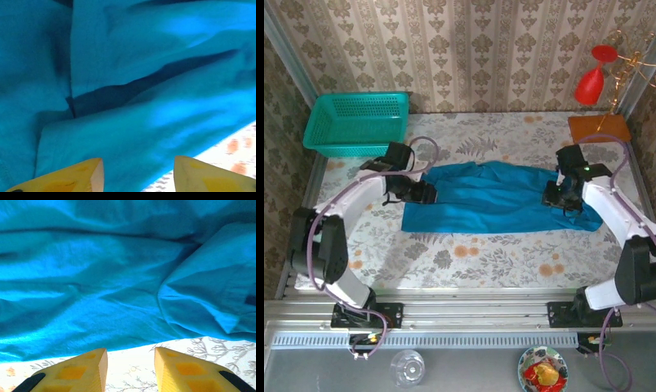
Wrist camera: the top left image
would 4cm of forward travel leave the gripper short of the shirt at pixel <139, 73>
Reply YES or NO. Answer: YES
